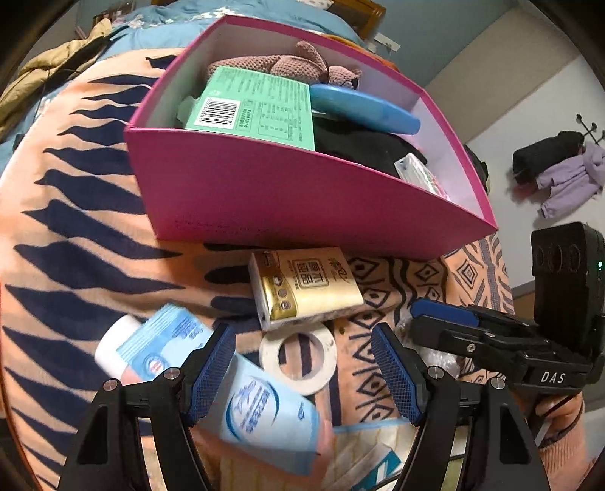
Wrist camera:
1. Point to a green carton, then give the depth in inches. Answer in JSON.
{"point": [257, 110], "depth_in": 5.4}
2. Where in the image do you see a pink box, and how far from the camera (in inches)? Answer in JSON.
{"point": [287, 204], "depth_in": 4.8}
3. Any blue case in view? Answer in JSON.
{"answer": true}
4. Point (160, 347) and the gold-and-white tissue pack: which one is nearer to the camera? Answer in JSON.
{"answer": "point (160, 347)"}
